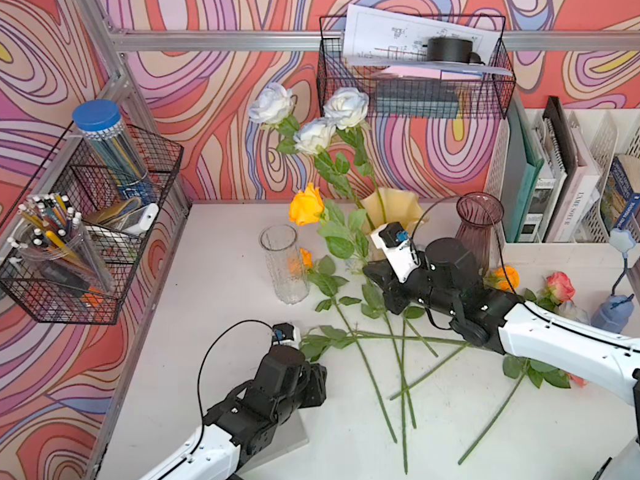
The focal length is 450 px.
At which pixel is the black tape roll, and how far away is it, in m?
(460, 49), 0.837 m
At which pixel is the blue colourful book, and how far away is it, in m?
(623, 194), 1.018 m
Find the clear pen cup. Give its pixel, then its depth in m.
(48, 233), 0.576 m
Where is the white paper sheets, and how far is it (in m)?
(374, 37), 0.871 m
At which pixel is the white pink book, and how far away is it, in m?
(583, 179), 0.893 m
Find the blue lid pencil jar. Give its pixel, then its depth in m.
(101, 121), 0.701 m
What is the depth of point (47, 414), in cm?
76.3
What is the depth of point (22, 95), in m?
0.71
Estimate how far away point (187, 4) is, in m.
0.88
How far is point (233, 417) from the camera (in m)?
0.61
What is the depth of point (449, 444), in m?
0.84
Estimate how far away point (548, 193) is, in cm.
94.2
